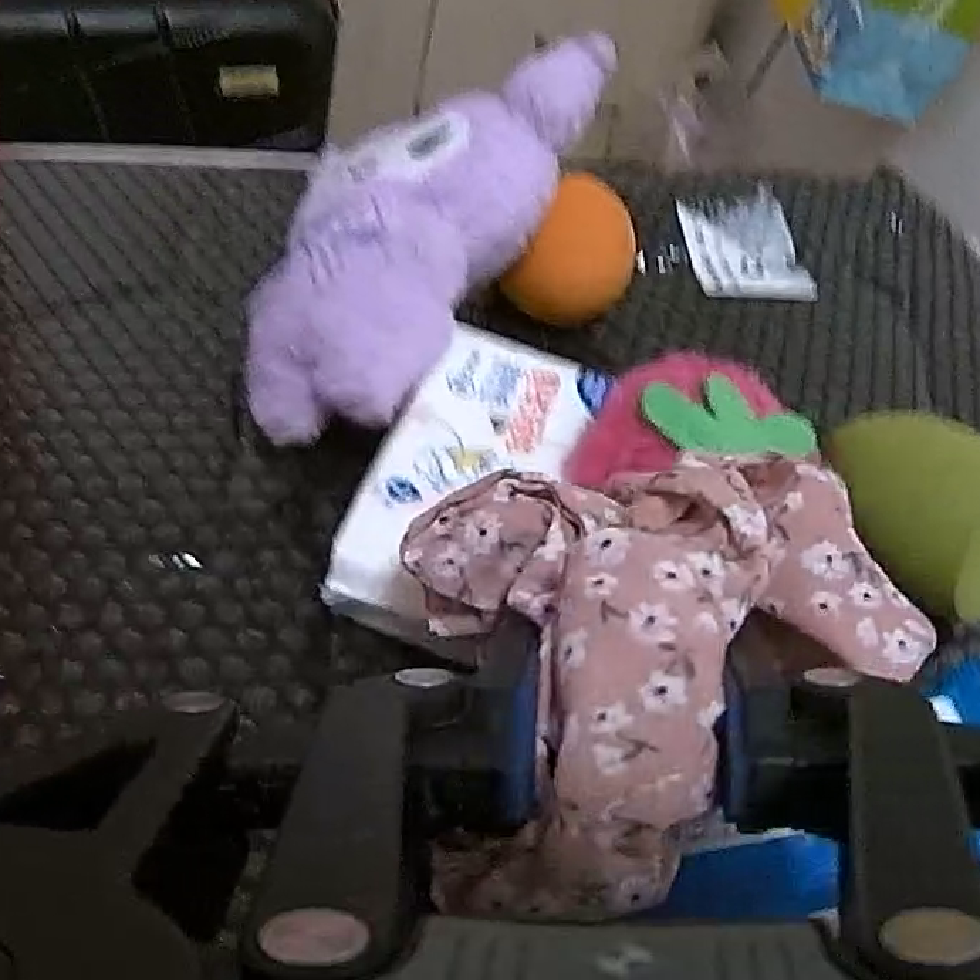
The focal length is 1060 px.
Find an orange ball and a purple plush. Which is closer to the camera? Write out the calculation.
Orange ball: at (575, 264), depth ≈ 27.8 cm
Purple plush: at (426, 208), depth ≈ 24.0 cm
Compare the depths: 24.0 < 27.8
Closer to the camera: purple plush
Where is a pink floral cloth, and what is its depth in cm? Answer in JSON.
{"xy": [639, 580], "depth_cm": 13.3}
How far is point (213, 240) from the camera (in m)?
0.29
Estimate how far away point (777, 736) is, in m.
0.10
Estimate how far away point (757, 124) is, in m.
1.17
